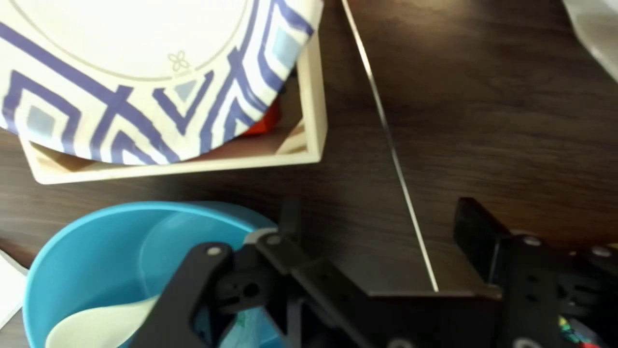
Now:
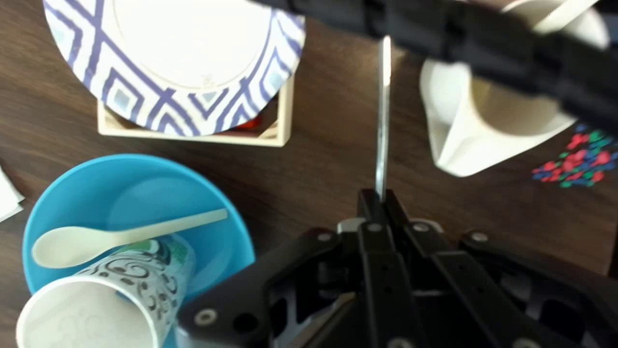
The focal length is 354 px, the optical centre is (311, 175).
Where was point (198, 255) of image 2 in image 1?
hidden
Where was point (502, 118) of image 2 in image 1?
out of view
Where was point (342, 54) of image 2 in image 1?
out of view
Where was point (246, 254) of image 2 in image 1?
hidden
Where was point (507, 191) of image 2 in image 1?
out of view
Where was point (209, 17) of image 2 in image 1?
out of view
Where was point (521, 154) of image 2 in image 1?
out of view
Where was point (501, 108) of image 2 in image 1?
out of view
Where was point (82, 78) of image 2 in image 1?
out of view
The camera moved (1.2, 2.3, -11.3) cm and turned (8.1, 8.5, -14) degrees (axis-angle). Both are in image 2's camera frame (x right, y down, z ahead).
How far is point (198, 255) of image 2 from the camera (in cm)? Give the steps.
Same point in image 1: hidden, so can't triangulate
Depth ~ 33.7 cm
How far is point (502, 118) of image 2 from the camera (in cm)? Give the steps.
Same point in image 1: out of view, so can't triangulate
Depth ~ 26.1 cm
